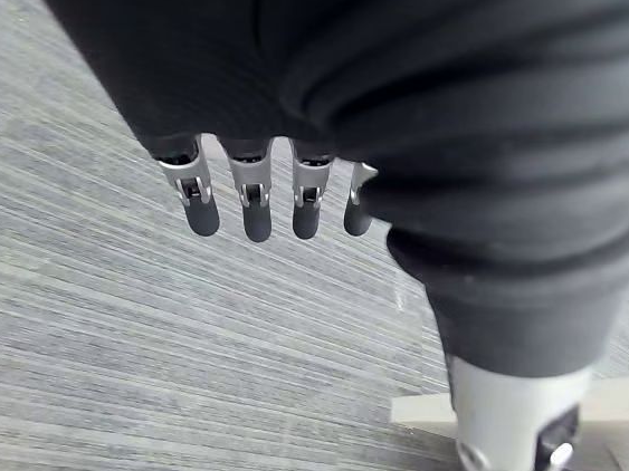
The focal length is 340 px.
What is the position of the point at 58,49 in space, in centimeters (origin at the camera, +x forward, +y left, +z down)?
(65.4, 47.1, -34.1)

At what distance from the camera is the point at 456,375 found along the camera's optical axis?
3.38 inches

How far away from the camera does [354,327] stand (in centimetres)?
79.0

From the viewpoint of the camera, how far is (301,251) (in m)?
0.785

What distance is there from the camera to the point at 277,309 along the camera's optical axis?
0.707 metres

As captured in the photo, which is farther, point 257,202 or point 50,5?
point 257,202

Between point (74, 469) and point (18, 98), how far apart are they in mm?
597

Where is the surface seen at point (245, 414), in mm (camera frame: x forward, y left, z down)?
(604, 127, 329)

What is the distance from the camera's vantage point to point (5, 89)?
588 mm

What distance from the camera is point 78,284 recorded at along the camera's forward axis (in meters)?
0.547

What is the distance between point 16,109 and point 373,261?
0.776 metres

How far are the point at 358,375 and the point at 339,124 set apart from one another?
77.5 cm

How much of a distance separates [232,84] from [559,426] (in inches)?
4.22

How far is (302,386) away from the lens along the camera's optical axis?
26.61 inches

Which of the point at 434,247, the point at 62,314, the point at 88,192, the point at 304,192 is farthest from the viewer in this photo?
the point at 88,192

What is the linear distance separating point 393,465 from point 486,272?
847 millimetres

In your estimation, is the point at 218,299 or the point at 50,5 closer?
the point at 50,5

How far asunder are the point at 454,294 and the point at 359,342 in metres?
0.763

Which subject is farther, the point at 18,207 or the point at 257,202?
the point at 18,207

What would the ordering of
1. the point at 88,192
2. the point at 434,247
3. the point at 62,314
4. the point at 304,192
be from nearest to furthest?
the point at 434,247 → the point at 304,192 → the point at 62,314 → the point at 88,192

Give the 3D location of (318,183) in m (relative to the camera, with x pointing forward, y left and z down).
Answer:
(0.163, -0.002, -0.025)

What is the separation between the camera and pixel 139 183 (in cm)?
64.5

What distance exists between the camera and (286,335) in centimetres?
69.6
